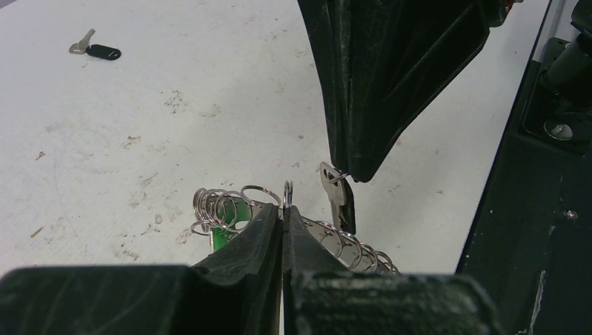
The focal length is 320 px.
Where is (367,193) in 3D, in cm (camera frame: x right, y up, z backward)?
(7.2, -2.6, -32.5)

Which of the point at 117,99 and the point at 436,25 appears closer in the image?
the point at 436,25

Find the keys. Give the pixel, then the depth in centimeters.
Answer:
[344,204], 17.7 centimeters

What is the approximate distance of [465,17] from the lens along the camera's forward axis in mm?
120

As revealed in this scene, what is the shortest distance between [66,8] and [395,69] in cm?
55.7

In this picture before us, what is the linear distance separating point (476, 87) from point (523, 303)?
262mm

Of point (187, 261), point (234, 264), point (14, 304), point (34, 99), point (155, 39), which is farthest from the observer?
point (155, 39)

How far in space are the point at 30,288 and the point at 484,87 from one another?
0.479 meters

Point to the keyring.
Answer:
[224, 204]

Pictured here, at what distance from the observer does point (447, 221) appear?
0.310 m

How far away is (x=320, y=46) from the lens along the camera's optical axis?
12.4 centimetres

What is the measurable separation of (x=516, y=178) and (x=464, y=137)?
0.225ft

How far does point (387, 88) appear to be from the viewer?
0.125 metres

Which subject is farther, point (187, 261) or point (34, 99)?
point (34, 99)

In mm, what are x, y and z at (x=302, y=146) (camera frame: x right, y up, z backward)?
(7, 23, -354)

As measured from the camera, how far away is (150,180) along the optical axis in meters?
0.326

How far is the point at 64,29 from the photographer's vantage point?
0.450m

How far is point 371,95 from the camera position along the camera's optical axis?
0.119m

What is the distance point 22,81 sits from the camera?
0.395m
